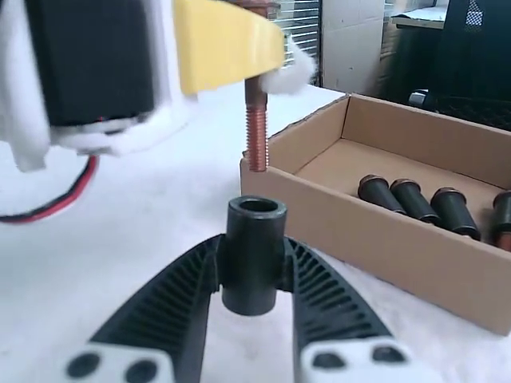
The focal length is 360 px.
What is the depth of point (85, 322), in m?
0.16
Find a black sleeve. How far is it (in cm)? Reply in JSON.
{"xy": [255, 219], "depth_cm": 11.3}
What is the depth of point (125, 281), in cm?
18.2
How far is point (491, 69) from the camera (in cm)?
58.9
